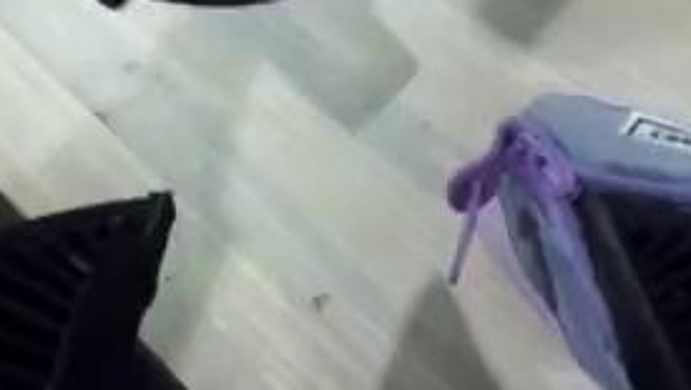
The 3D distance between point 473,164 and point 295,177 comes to 0.087 m.
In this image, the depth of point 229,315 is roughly 0.395 m.
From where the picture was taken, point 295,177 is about 0.393 m away.
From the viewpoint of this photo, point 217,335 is 0.396 m away.
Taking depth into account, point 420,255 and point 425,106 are 0.061 m apart.
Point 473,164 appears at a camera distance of 0.341 m.
